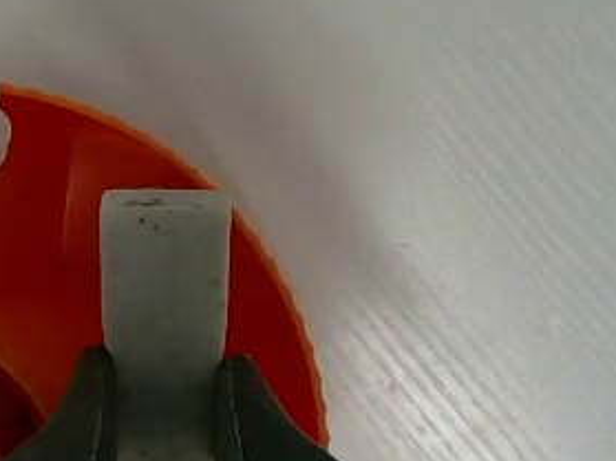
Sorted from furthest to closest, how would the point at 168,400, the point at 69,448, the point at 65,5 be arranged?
the point at 65,5
the point at 168,400
the point at 69,448

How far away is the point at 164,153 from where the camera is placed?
6.36 inches

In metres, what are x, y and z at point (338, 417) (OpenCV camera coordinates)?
(0.009, 0.056, 0.261)

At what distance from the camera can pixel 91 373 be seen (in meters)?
0.128

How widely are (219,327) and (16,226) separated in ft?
0.206

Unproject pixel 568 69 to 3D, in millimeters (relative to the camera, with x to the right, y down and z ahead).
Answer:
(72, -45, 258)

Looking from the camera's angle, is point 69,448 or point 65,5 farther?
point 65,5

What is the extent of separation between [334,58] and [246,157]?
0.126 feet

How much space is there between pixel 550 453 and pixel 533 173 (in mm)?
82

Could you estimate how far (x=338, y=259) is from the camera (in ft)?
0.848

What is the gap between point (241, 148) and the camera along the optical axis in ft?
0.841

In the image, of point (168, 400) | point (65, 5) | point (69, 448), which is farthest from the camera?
point (65, 5)

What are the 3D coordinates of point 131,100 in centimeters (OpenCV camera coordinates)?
(-5.3, -3.9, 25.5)

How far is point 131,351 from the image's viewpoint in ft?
0.452

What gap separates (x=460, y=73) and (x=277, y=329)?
119mm

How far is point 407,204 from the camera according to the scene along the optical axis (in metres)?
0.258

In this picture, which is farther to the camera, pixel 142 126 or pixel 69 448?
pixel 142 126

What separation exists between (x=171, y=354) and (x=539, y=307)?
0.150 metres

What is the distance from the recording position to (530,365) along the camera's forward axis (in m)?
0.262

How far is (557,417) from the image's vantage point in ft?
0.861

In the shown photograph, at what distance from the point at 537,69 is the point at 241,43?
8.4 centimetres

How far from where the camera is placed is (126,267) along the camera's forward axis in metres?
0.135
